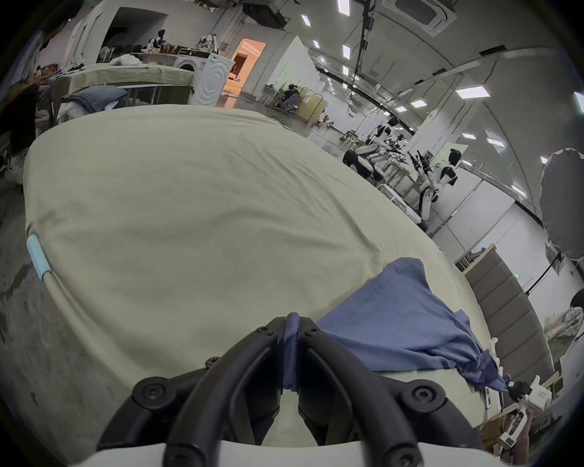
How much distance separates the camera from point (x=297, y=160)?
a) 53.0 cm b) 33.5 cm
a
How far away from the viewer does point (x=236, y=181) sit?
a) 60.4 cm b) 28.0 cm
b
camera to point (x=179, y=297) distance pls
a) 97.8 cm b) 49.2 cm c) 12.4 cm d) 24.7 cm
c
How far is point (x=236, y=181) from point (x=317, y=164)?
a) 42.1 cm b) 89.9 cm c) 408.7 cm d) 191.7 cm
a
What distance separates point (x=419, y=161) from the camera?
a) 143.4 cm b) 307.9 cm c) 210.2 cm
c
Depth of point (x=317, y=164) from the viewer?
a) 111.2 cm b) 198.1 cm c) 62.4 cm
c
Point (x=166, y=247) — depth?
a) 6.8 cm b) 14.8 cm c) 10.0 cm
b
